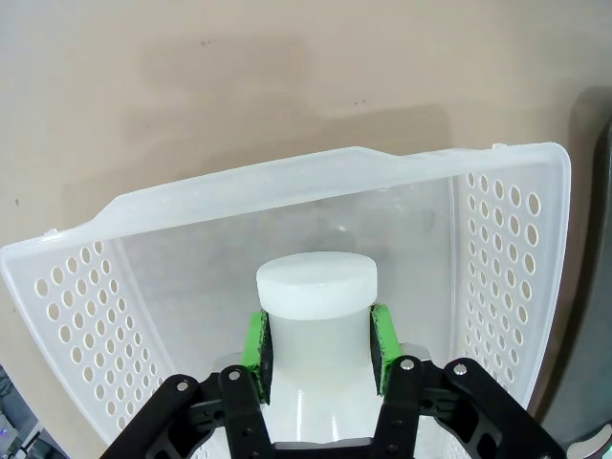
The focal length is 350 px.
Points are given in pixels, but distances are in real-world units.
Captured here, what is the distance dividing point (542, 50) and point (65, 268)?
0.26 meters

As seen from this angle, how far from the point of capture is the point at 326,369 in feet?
0.44

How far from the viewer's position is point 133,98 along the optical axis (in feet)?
0.48

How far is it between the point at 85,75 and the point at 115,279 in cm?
11.2

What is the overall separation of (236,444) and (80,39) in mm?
192

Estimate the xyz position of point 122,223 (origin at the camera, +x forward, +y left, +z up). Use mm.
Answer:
(89, 52, 3)

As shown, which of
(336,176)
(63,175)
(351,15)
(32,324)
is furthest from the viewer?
(63,175)

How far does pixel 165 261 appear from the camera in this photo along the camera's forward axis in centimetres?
17.4

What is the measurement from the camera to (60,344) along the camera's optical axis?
120mm

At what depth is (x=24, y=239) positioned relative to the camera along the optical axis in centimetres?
17.0

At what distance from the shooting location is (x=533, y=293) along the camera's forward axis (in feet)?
0.37

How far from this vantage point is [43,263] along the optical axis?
0.385 feet

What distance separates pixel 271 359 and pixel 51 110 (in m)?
0.17

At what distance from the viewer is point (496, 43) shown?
136mm

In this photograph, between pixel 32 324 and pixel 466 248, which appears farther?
pixel 466 248

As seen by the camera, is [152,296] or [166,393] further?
[152,296]

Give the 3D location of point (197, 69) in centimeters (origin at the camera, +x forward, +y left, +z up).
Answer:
(14.2, 5.0, 7.6)
